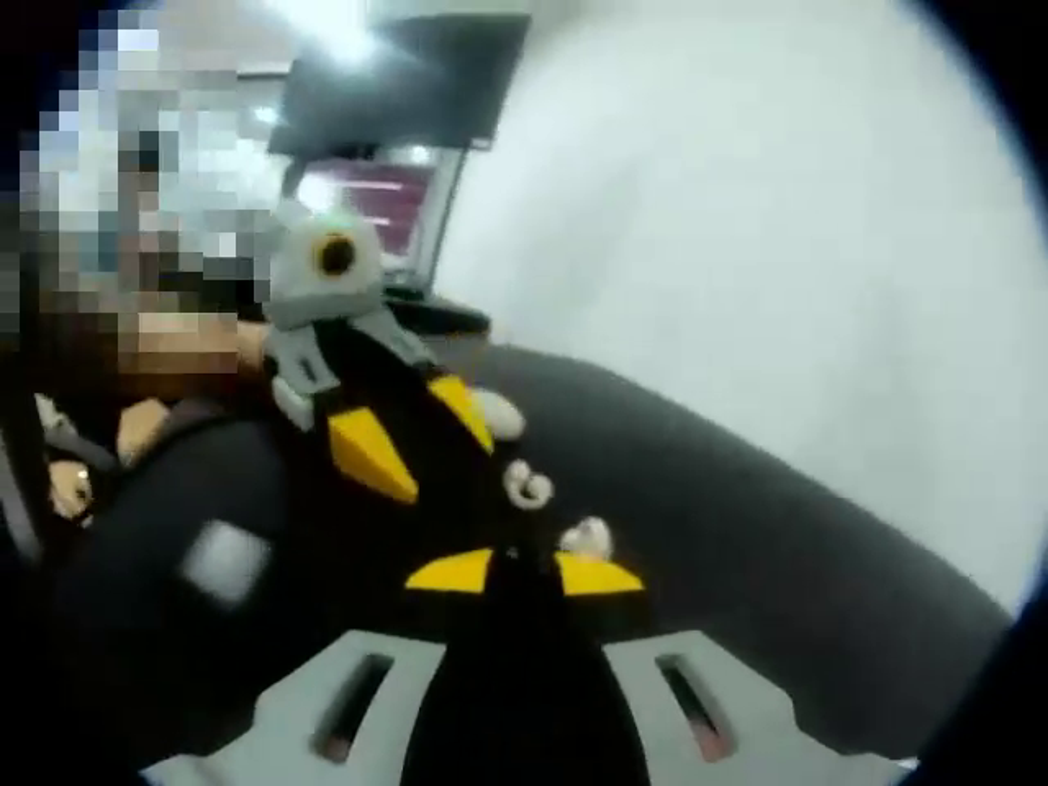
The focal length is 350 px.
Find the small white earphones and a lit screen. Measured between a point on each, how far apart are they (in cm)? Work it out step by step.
Small white earphones: at (528, 483), depth ≈ 20.0 cm
Lit screen: at (380, 194), depth ≈ 60.6 cm
Offset in the image plane ≈ 57.2 cm
Depth offset = 60.6 - 20.0 = 40.6 cm
Distance = √(offset in the image plane² + depth offset²) = √(57.2² + 40.6²) = 70.1 cm
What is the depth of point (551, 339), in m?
1.028
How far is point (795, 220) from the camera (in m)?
0.389
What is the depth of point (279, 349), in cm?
15.6
